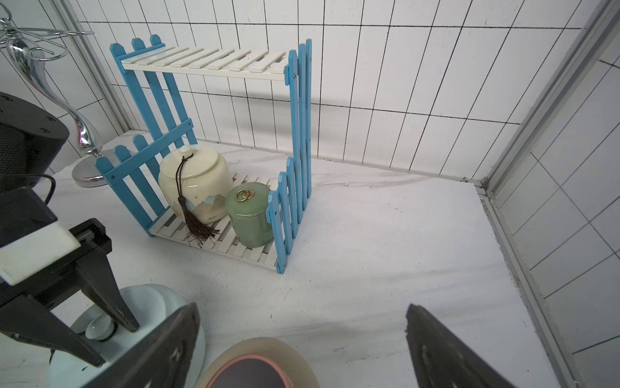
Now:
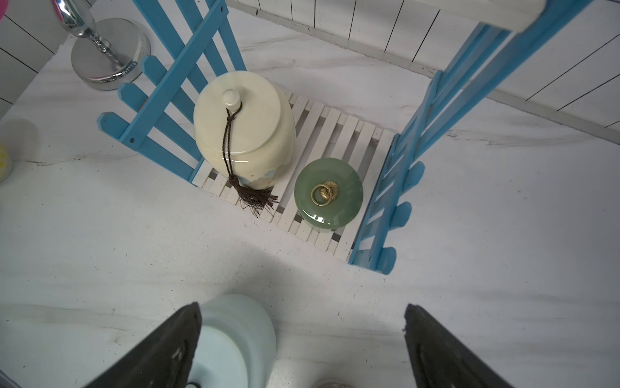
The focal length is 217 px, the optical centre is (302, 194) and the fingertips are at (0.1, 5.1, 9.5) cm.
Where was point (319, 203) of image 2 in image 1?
[241, 200]
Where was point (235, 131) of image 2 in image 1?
[186, 166]
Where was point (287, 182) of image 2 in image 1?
[227, 222]
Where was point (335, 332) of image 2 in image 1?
[268, 334]
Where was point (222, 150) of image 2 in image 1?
[175, 176]
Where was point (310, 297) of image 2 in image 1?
[244, 307]
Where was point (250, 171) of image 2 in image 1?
[195, 193]
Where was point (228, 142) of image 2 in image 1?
[180, 171]
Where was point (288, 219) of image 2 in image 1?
[227, 244]
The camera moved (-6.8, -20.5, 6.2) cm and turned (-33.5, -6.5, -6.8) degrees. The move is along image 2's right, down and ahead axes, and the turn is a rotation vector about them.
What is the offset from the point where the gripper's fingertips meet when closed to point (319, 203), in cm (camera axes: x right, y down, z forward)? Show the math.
In image 1: (241, 200)
Lens distortion: small
Without the rotation = (241, 200) rotated by (33.5, 6.5, 6.8) degrees = (267, 53)
Parallax in y = 53 - 203 = -150 px
Pixels from centre = 53 - 194 = -141 px
Depth = (focal length * move down - pixels from centre * move ahead) / parallax = (217 * (-20.5) - (-141) * 6.2) / (-150) = (-4448.5 - (-874.2)) / (-150) = -3574.3 / (-150) = 23.8 cm
Right of the camera ~ 1.9 cm
Down from the camera ~ 0.8 cm
Offset = (right, down, depth) - fingertips = (1.9, 0.8, 23.8) - (0.1, 5.1, 9.5) = (1.8, -4.3, 14.3) cm
Is that point where the fingertips would close? no
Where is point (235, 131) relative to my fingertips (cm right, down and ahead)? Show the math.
In image 1: (186, 166)
Lens distortion: small
Without the rotation = (186, 166) rotated by (33.5, 6.5, 6.8) degrees = (199, -4)
Parallax in y = -4 - 131 = -135 px
Pixels from centre = -4 - 194 = -198 px
Depth = (focal length * move down - pixels from centre * move ahead) / parallax = (217 * (-20.5) - (-198) * 6.2) / (-135) = (-4448.5 - (-1227.6)) / (-135) = -3220.9 / (-135) = 23.9 cm
Right of the camera ~ -7.4 cm
Down from the camera ~ -6.5 cm
Offset = (right, down, depth) - fingertips = (-7.4, -6.5, 23.9) - (0.1, 5.1, 9.5) = (-7.5, -11.6, 14.4) cm
Is that point where the fingertips would close? no
